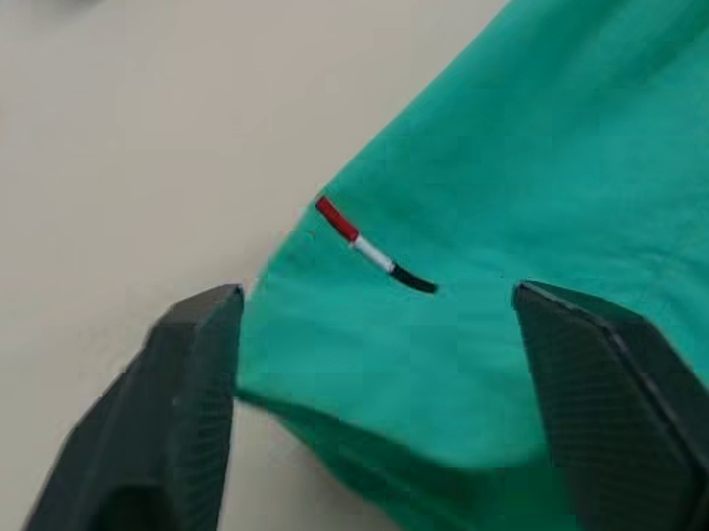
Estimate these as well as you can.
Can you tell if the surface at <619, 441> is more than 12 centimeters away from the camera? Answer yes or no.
no
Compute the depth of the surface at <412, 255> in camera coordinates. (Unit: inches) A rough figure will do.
6
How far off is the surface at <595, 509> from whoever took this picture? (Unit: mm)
74
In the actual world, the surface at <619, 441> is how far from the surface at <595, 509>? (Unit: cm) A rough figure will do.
1
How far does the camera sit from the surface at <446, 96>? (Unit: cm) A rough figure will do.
15
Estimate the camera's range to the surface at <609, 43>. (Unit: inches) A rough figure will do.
6
